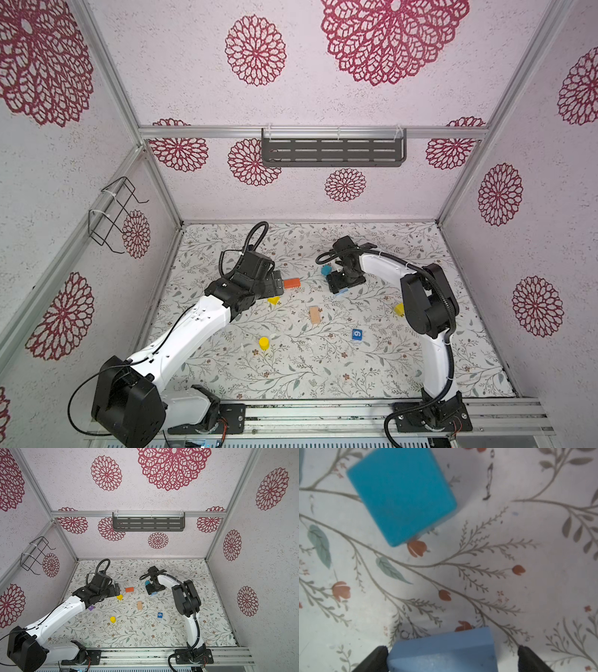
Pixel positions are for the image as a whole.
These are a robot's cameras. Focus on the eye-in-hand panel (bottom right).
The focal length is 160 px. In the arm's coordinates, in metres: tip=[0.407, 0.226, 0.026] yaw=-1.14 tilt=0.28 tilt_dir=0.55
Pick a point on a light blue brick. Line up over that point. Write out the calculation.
Light blue brick: at (443, 670)
Going straight down, the gripper lands at: (451, 656)
Error right in the picture ≈ -0.003 m
Error up in the picture ≈ -0.003 m
Picture right, in the arm's axes = (cos(yaw), sin(yaw)) = (cos(-1.14), sin(-1.14)) = (0.418, -0.909)
Picture up, in the arm's axes = (-sin(yaw), cos(yaw)) = (0.909, 0.418)
Move = error right × picture right + error up × picture up = -0.003 × (0.418, -0.909) + (-0.003) × (0.909, 0.418) = (-0.004, 0.001) m
New position = tip + move = (0.407, 0.226) + (-0.004, 0.001) = (0.403, 0.227) m
Length of the move = √((-0.004)² + 0.001²) = 0.004 m
Already lined up (within 0.02 m)? 0.004 < 0.02, so yes
